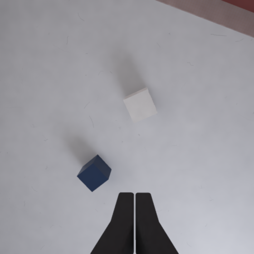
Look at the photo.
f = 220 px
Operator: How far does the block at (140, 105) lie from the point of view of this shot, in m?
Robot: 0.391 metres
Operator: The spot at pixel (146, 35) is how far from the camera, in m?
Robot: 0.403 metres
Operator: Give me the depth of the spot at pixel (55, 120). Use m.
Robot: 0.459 metres
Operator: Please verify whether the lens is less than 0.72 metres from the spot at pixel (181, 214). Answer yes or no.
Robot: yes
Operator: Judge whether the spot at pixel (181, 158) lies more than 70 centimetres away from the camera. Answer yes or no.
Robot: no
